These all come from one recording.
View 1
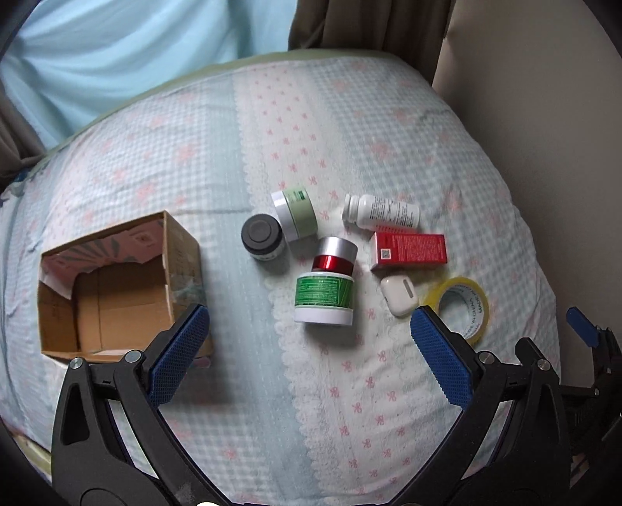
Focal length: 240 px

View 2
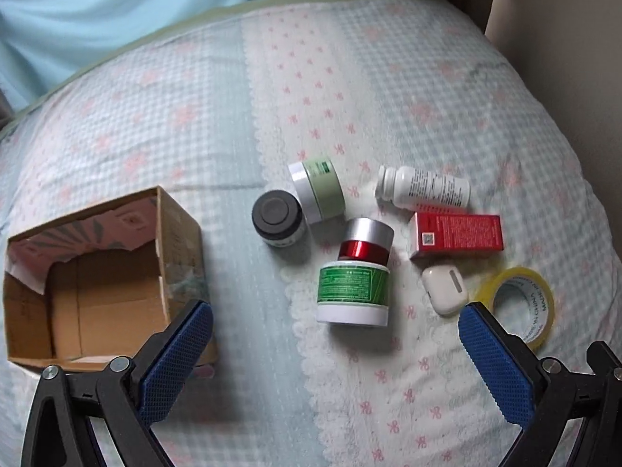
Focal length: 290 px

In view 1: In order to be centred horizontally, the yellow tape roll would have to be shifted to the left.
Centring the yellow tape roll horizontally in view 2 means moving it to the left.
